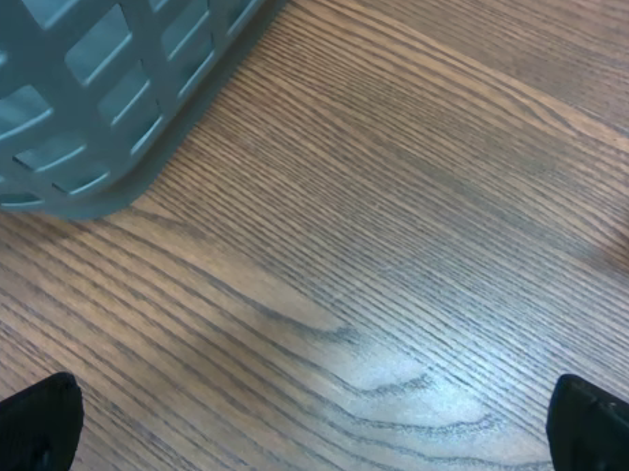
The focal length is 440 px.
<question>Are my finger tips less than 0.058 metres off from the basket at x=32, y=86? Answer yes or no.</question>
<answer>no</answer>
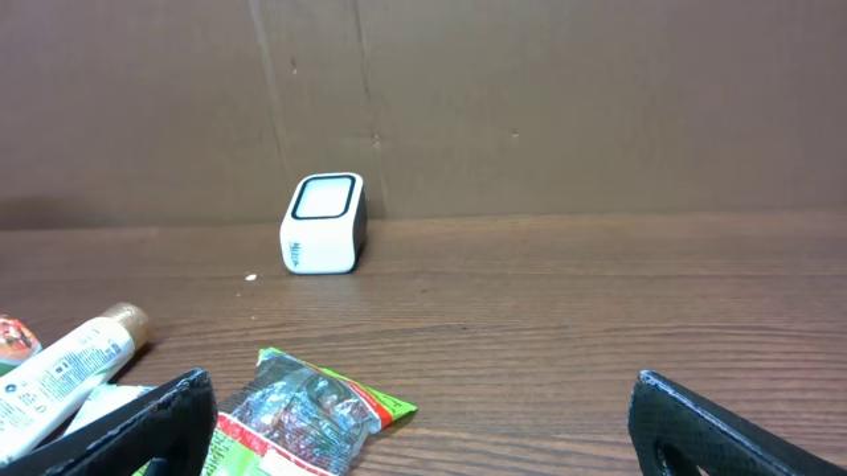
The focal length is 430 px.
<question>Are my finger tips less than 0.67 metres off from the tube at x=45, y=389? Answer yes or no.</question>
<answer>yes</answer>
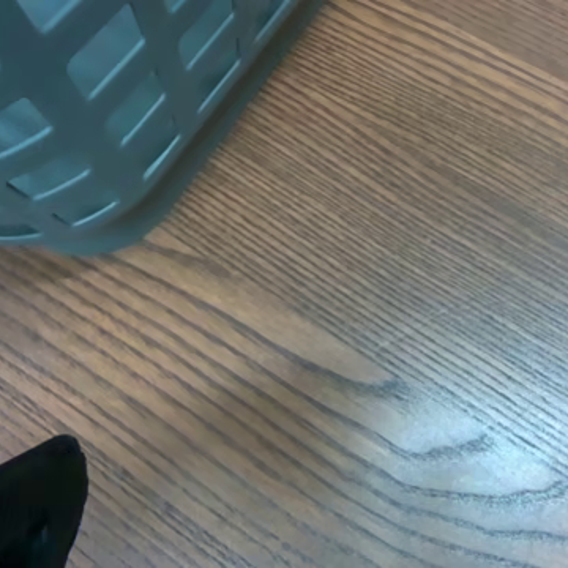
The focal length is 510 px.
<question>Are my finger tips less than 0.2 metres off from the basket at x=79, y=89? Answer yes or no.</question>
<answer>yes</answer>
